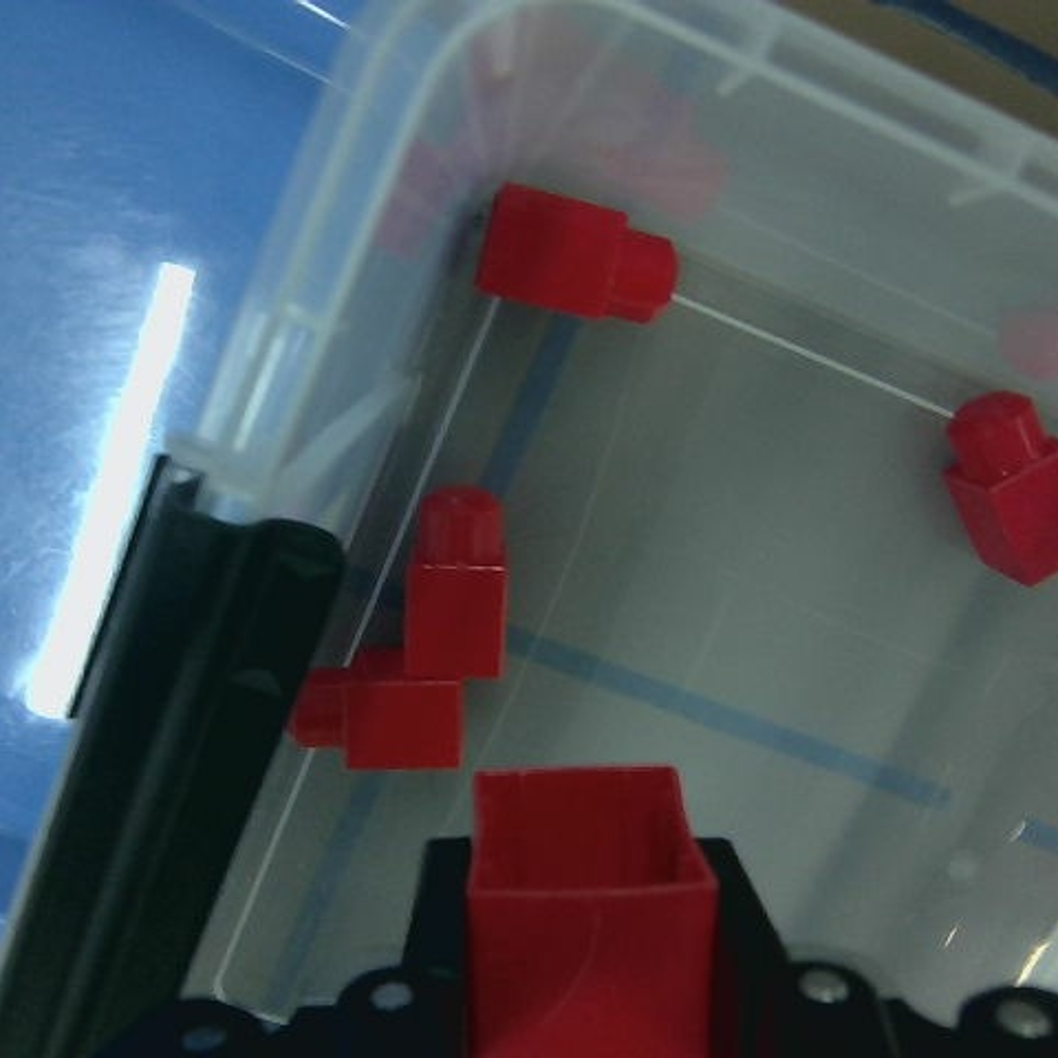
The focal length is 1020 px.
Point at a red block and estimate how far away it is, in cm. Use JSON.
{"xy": [1017, 483], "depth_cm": 29.4}
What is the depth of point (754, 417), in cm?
31.7
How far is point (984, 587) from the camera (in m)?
0.333
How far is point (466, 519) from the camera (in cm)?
29.3
